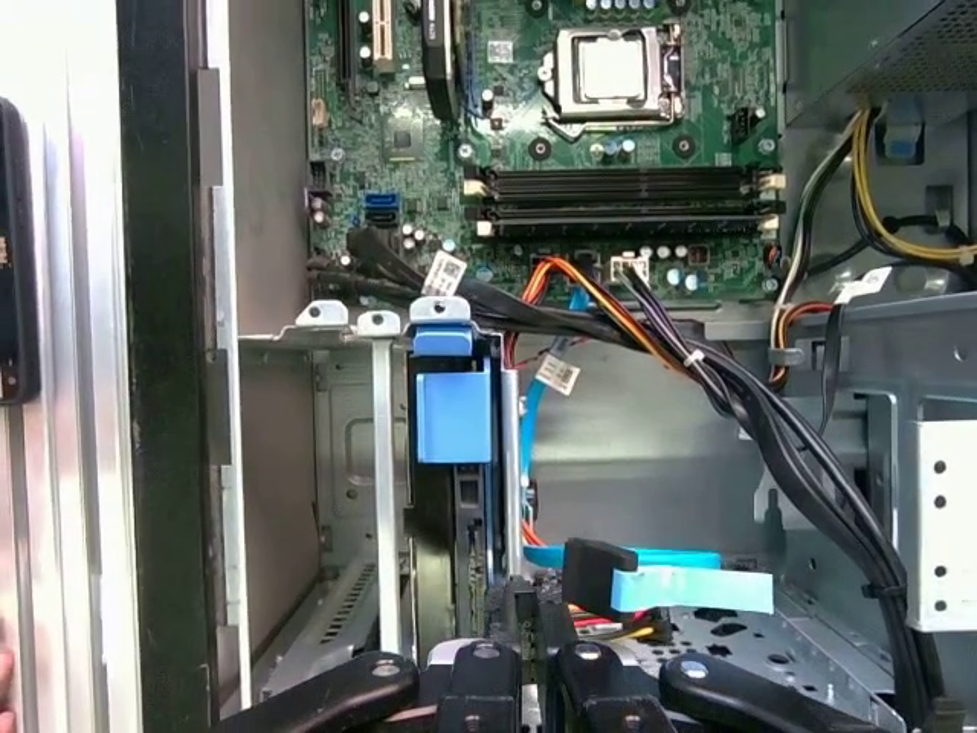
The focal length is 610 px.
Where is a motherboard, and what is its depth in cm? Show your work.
Position in the image: (507, 133)
Edges: (309, 152), (779, 152)
Apparent span = 779 - 309 = 470 px
True span ≈ 24.4 cm
Depth = focal length * true span / apparent span = 610 * 24.4 / 470 = 31.7 cm
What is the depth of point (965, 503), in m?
0.170
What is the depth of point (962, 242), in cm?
31.9
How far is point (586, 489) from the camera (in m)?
0.332
